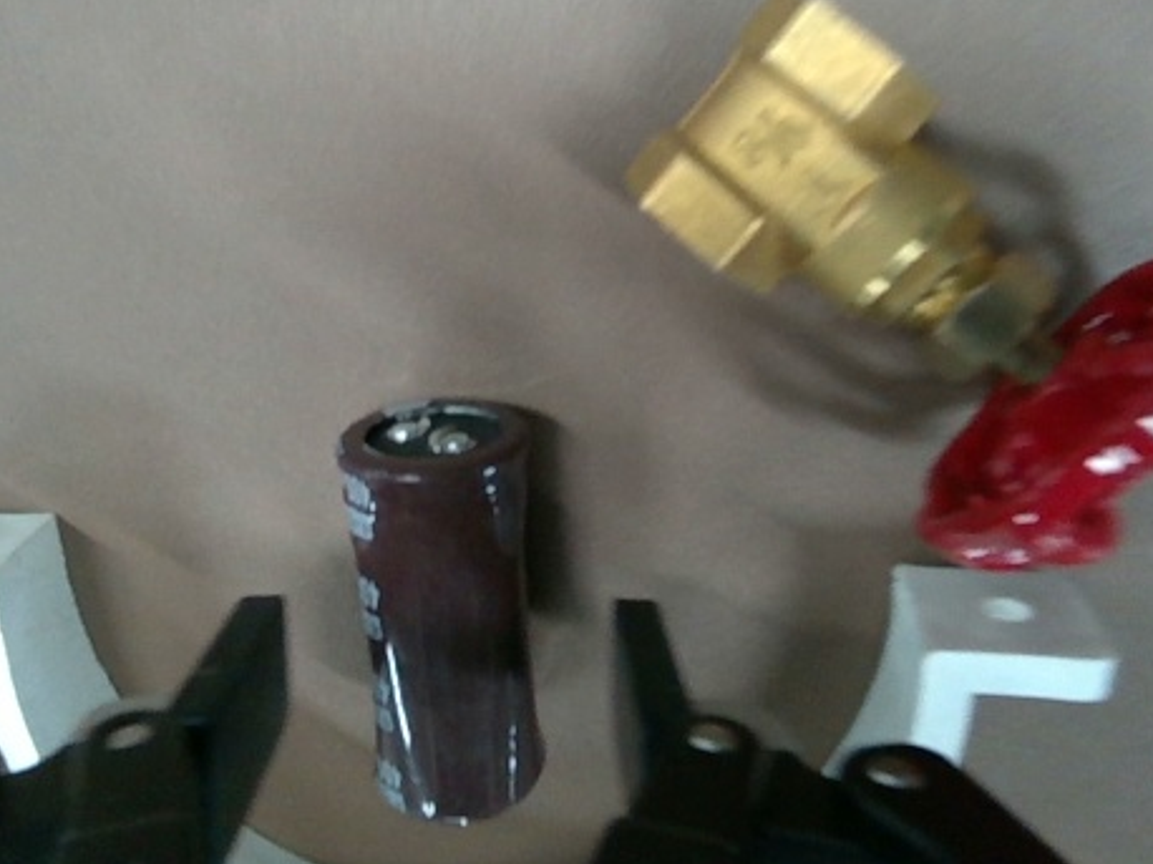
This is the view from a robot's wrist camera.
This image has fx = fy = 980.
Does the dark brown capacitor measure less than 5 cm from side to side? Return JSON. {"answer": true}
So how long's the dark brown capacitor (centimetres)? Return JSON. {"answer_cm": 6.3}
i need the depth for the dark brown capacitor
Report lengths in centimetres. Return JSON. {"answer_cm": 13.6}
